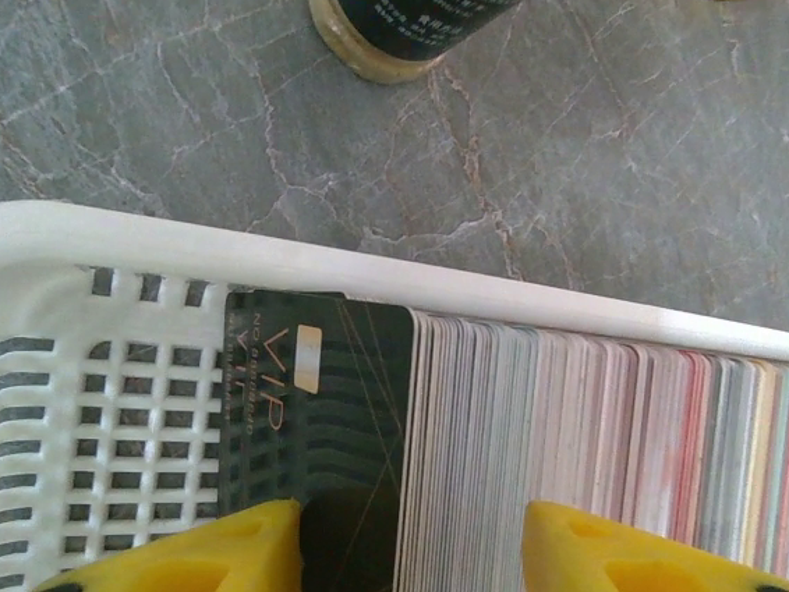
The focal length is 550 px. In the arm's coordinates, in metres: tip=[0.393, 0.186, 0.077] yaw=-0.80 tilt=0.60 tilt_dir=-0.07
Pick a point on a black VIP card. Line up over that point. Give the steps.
Black VIP card: at (321, 397)
Spot straight below the gripper: (419, 527)
Gap right in the image ≈ -0.014 m
Gap up in the image ≈ 0.023 m
Image right, in the arm's axes = (cos(yaw), sin(yaw)) = (cos(-0.80), sin(-0.80)) = (0.697, -0.717)
Image up, in the arm's axes = (-sin(yaw), cos(yaw)) = (0.717, 0.697)
Move = gap right × image right + gap up × image up = -0.014 × (0.697, -0.717) + 0.023 × (0.717, 0.697) = (0.007, 0.026) m
New position = tip + move = (0.393, 0.186) + (0.007, 0.026) = (0.400, 0.212) m
Distance to move = √(0.007² + 0.026²) = 0.027 m
Lined up before the move (within 0.02 m)? 0.027 ≥ 0.02, so no
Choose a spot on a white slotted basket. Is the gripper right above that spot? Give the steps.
White slotted basket: at (384, 279)
Spot straight below the gripper: (419, 527)
Gap right in the image ≈ 0.001 m
Gap up in the image ≈ 0.043 m
Image right, in the arm's axes = (cos(yaw), sin(yaw)) = (cos(-0.80), sin(-0.80)) = (0.697, -0.717)
Image up, in the arm's axes = (-sin(yaw), cos(yaw)) = (0.717, 0.697)
Move = gap right × image right + gap up × image up = 0.001 × (0.697, -0.717) + 0.043 × (0.717, 0.697) = (0.032, 0.029) m
New position = tip + move = (0.393, 0.186) + (0.032, 0.029) = (0.425, 0.215) m
Distance to move = √(0.032² + 0.029²) = 0.043 m
Lined up (within 0.02 m)? 0.043 ≥ 0.02, so no
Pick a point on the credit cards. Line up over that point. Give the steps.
Credit cards: at (593, 439)
Spot straight below the gripper: (419, 527)
Gap right in the image ≈ 0.041 m
Gap up in the image ≈ 0.010 m
Image right, in the arm's axes = (cos(yaw), sin(yaw)) = (cos(-0.80), sin(-0.80)) = (0.697, -0.717)
Image up, in the arm's axes = (-sin(yaw), cos(yaw)) = (0.717, 0.697)
Move = gap right × image right + gap up × image up = 0.041 × (0.697, -0.717) + 0.010 × (0.717, 0.697) = (0.036, -0.022) m
New position = tip + move = (0.393, 0.186) + (0.036, -0.022) = (0.429, 0.164) m
Distance to move = √(0.036² + (-0.022)²) = 0.042 m
Lined up before the move (within 0.02 m)? 0.042 ≥ 0.02, so no
